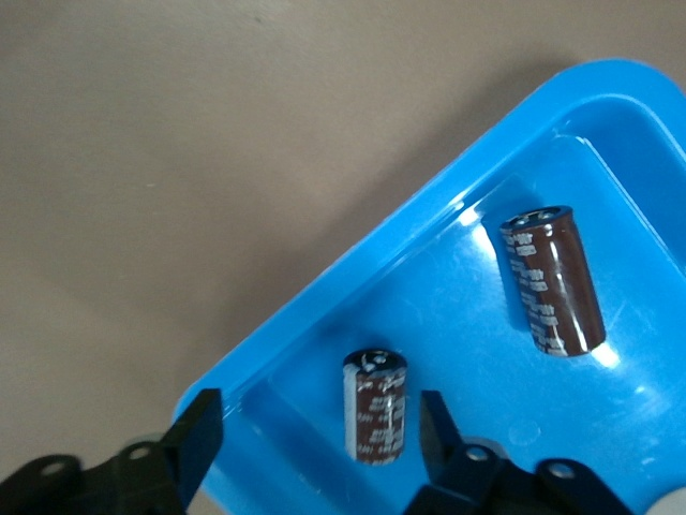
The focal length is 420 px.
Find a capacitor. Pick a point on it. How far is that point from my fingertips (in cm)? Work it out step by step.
Where the fingertips would meet: pixel (320, 419), depth ≈ 16.4 cm
Capacitor: pixel (374, 403), depth ≈ 18.7 cm
Ahead = object depth - fingertip depth = 18.7 - 16.4 = 2.3 cm
Right of the fingertips ≈ 2.3 cm
Down from the fingertips ≈ 0.2 cm
Total distance = √(ahead² + right² + down²) = √(2.3² + 2.3² + 0.2²) = 3.3 cm
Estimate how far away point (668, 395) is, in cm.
20.8
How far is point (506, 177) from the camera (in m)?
0.188
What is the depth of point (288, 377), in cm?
21.4
